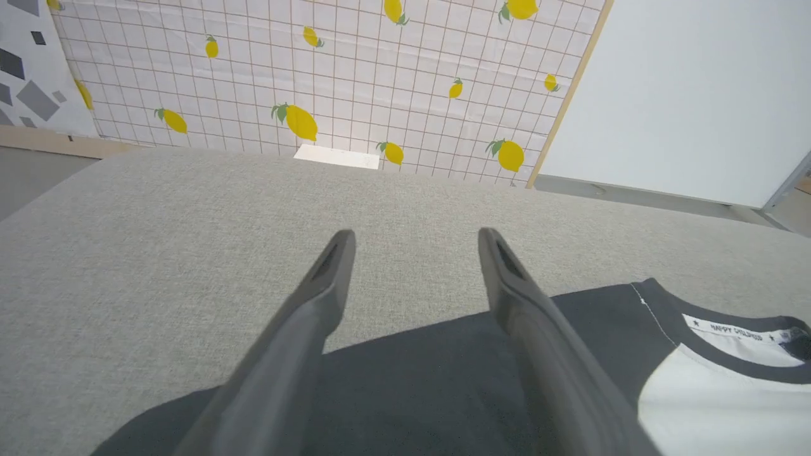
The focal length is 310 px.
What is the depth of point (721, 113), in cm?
98.3
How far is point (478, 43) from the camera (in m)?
0.707
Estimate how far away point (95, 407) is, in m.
0.131
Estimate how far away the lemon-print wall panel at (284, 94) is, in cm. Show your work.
Actual size ≈ 122.1 cm
Edge pixels: (90, 94), (568, 94)
Size in pixels = 568 − 90 = 478 px
Distance = focal length × actual size / size in pixels = 310 × 122.1 / 478 = 79.2 cm
